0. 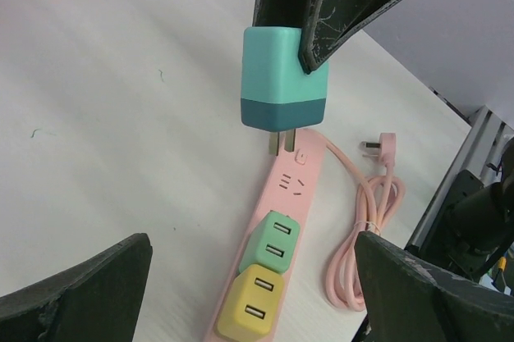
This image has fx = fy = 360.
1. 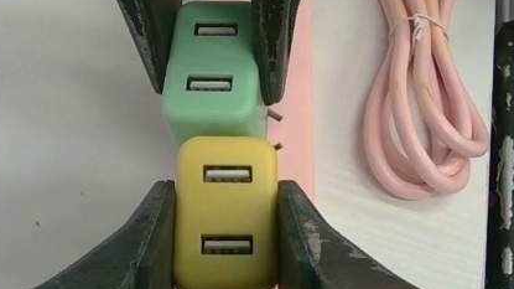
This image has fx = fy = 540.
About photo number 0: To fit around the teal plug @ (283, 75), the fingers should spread 0.042 m.
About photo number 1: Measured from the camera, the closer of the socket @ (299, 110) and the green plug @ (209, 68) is the green plug.
